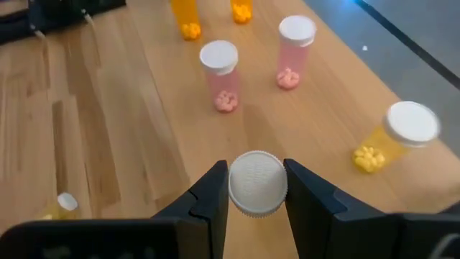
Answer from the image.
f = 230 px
1. If a wiper moved leftward across the whole photo, which would it pass later, the small yellow white-capped medicine bottle at pixel (410, 128) or the pink medicine bottle at pixel (219, 52)?
the pink medicine bottle
2. Seen from the camera, does reaching the pink medicine bottle at pixel (219, 52) from its left put the hand between the small yellow white-capped medicine bottle at pixel (410, 128) and the pink medicine bottle at pixel (219, 52)?
no
